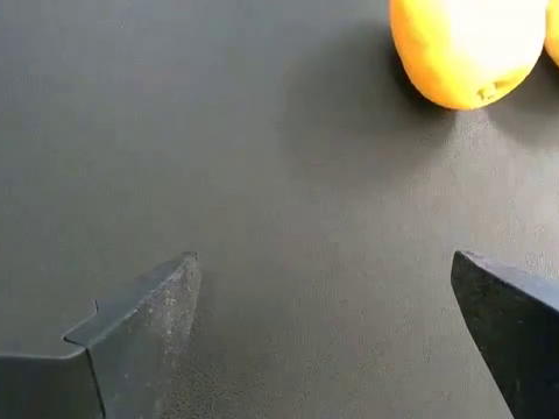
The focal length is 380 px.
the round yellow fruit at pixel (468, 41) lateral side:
right
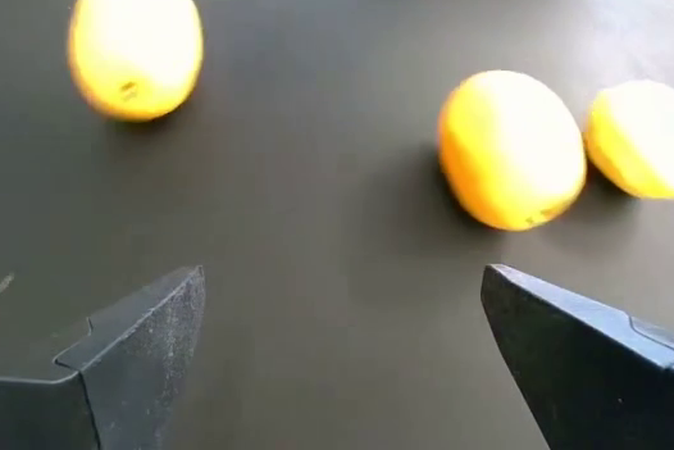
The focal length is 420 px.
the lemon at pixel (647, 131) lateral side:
right
